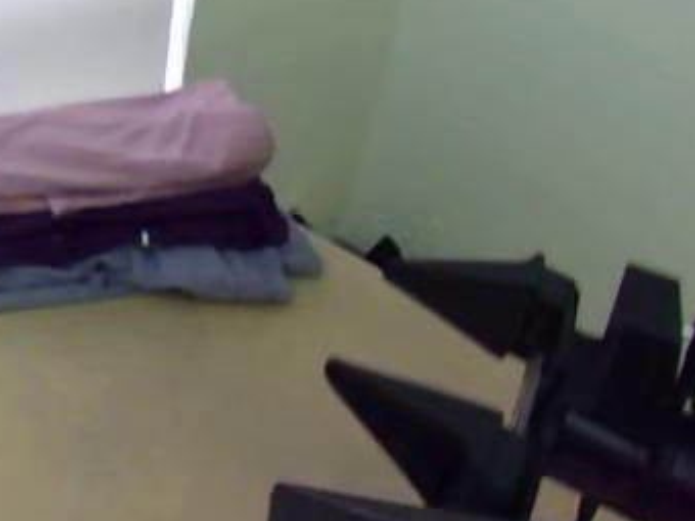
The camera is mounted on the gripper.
What's the distance from my viewpoint to pixel 272,423 in centimeters? Answer: In camera coordinates, pixel 272,423 has a depth of 46.0 cm.
How far from the camera would you say pixel 399,156 is in centimeters? Answer: In this image, the depth of pixel 399,156 is roughly 195.6 cm.
How far is pixel 323,387 from me, looking through this camera in centimeters? Answer: Judging by eye, pixel 323,387 is 50.6 cm from the camera.
Tell which is farther away: pixel 471,162 or pixel 332,454. Answer: Given pixel 471,162 and pixel 332,454, the farther one from the lens is pixel 471,162.
What's the range from the camera to pixel 522,52 in centimeters? Answer: Pixel 522,52 sits 168.4 cm from the camera.
What's the depth of pixel 31,442 in this frame in centimeters? Answer: In this image, the depth of pixel 31,442 is roughly 38.1 cm.
